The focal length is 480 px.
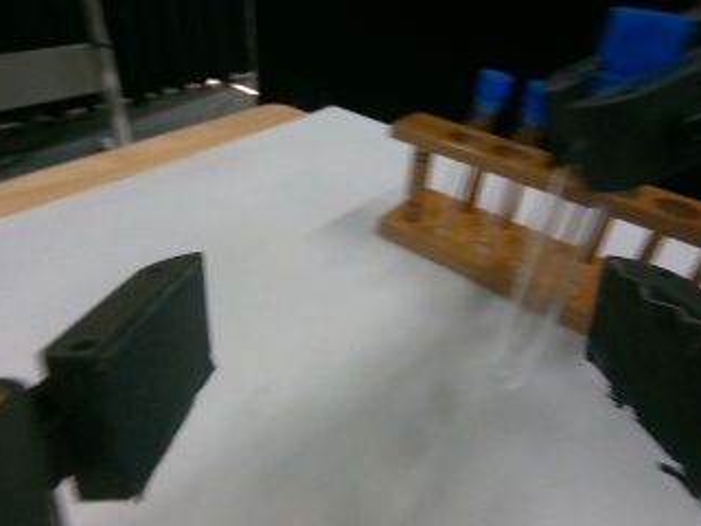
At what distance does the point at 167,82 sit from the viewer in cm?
215.9

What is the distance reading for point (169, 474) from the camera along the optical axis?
0.656ft

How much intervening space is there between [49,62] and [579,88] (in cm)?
173.0

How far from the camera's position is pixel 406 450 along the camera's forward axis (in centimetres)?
21.6

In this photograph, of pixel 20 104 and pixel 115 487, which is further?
pixel 20 104

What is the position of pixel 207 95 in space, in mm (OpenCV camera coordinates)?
(-679, -794, 2256)

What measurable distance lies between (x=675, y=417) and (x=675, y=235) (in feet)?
0.680

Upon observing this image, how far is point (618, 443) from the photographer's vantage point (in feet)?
0.741

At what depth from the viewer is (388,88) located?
119.5 cm

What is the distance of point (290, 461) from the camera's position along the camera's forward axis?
0.683 feet

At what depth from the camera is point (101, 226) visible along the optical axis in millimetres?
338

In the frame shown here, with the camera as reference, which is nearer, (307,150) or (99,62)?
(307,150)

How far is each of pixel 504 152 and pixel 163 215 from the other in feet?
0.803

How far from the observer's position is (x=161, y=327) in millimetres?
78

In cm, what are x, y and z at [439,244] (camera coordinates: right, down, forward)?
(6.1, -1.3, 32.4)

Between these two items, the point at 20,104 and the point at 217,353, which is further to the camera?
the point at 20,104

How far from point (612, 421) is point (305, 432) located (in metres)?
0.153
